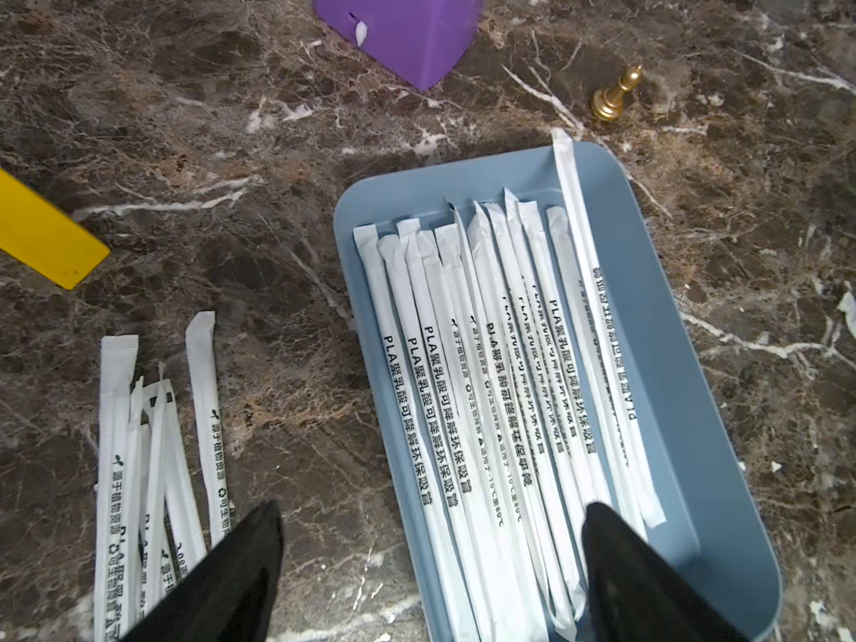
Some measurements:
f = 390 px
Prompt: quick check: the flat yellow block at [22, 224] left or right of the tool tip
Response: left

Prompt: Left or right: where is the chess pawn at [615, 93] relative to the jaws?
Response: right

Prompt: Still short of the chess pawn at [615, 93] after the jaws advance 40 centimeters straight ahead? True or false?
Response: false

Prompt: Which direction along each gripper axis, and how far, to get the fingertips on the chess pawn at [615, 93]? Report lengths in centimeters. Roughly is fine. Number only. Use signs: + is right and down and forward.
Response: (15, -9, 26)

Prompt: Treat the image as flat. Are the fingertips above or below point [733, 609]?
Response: above

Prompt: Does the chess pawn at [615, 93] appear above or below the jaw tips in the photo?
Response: above

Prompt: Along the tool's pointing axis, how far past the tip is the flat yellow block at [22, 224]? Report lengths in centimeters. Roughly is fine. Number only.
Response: 13

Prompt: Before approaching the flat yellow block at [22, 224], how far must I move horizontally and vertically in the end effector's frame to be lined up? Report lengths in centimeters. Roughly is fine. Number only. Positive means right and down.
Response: (-20, -3)

